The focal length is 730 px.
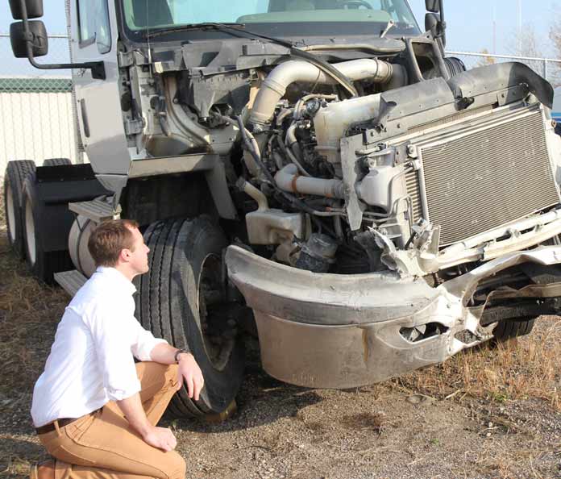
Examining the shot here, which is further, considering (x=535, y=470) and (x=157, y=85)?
(x=157, y=85)

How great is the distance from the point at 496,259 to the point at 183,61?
217 centimetres

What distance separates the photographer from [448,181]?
3.55 metres

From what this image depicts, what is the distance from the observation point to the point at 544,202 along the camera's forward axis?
3.89 m

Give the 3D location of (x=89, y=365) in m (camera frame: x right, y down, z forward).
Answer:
(-0.77, 0.51, 2.92)

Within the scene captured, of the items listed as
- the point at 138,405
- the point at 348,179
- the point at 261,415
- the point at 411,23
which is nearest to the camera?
the point at 138,405

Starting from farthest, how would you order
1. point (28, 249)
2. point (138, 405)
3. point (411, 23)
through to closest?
1. point (28, 249)
2. point (411, 23)
3. point (138, 405)

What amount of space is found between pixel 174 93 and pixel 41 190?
3.11 metres

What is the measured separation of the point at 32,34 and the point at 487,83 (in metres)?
2.71

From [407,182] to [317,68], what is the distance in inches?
47.1

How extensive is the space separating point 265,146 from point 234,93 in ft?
1.43

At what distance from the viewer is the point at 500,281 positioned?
3760 mm

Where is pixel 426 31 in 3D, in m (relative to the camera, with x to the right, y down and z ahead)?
(1.07, -1.53, 5.33)

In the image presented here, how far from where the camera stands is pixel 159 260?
13.0ft

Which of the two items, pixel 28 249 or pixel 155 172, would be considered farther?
pixel 28 249

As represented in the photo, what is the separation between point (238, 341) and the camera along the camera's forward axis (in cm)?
435

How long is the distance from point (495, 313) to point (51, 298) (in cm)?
436

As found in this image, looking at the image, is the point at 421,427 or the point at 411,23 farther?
the point at 411,23

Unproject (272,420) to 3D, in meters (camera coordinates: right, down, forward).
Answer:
(-0.05, 1.02, 4.09)

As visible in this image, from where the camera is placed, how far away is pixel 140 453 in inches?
114

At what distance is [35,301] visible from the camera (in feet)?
22.1

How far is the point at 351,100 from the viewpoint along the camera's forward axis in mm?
3789

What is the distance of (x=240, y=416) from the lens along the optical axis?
4.19 m
